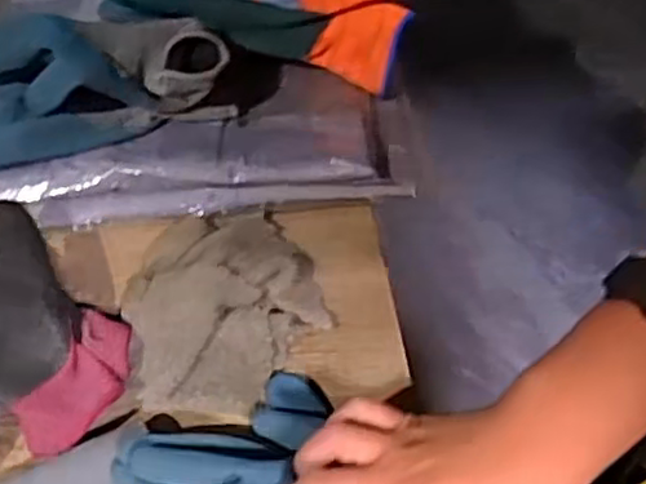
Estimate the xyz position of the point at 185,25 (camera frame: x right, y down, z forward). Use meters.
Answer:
(-0.096, -0.148, 0.576)

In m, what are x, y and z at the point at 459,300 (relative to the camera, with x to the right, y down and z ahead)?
(0.258, 0.115, 1.634)

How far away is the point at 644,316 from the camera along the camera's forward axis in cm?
43.3

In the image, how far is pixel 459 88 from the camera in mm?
1988

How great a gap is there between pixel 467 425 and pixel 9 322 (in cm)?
28.3

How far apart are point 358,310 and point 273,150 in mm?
128

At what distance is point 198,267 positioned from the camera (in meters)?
0.542

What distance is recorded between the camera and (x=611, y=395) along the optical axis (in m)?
0.416

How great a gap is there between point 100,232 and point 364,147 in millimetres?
200

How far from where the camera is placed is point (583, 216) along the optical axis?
187.0cm

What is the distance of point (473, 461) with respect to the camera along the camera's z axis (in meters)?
0.412

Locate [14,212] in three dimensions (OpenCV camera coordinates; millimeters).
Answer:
(-205, -20, 535)

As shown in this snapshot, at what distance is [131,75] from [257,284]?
170 mm

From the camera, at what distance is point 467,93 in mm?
1983

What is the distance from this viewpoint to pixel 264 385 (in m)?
0.519

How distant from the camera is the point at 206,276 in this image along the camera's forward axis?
0.538 m

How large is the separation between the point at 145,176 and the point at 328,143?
13.2 centimetres

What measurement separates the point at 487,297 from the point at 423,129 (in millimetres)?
419
